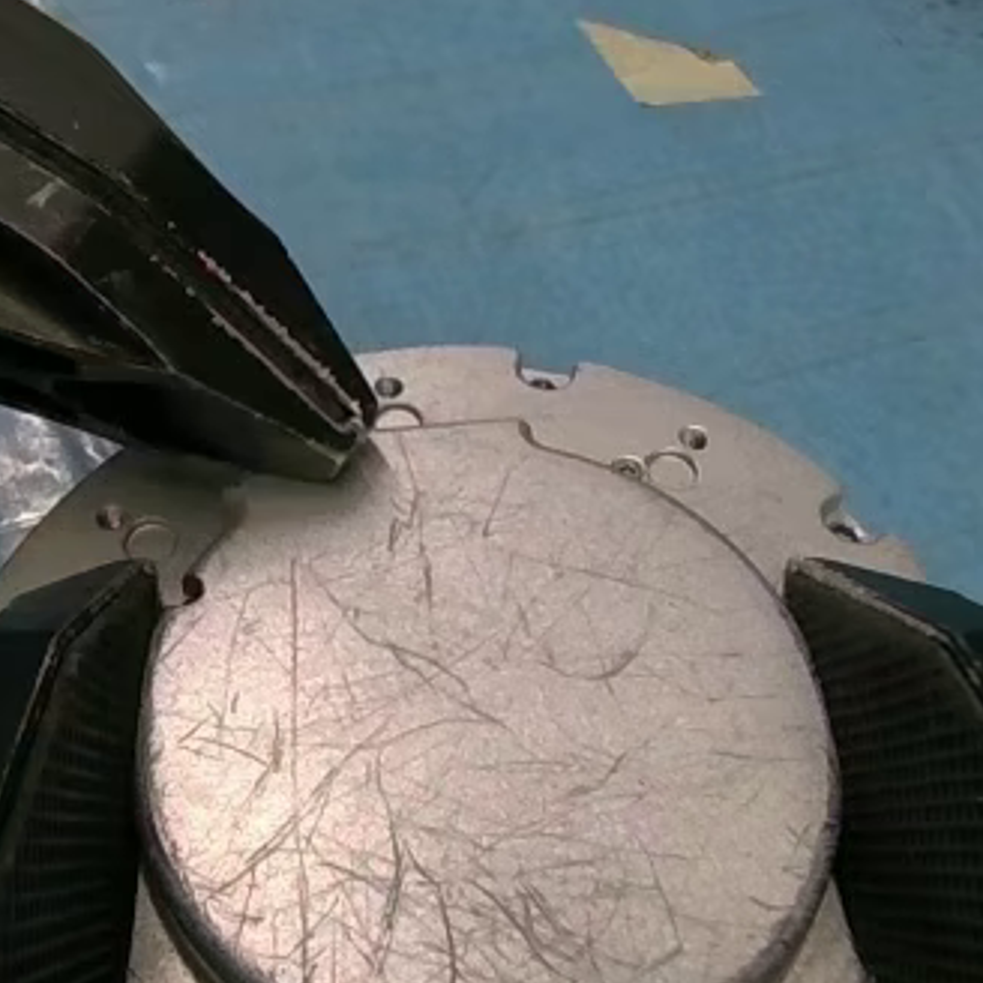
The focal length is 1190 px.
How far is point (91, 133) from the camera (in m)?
0.096
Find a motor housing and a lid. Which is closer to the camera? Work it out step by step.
Motor housing: pixel (651, 415), depth ≈ 11.8 cm
Lid: pixel (484, 756), depth ≈ 8.8 cm
Depths: 8.8 < 11.8
Closer to the camera: lid
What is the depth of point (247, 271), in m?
0.098
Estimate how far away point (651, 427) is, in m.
0.117
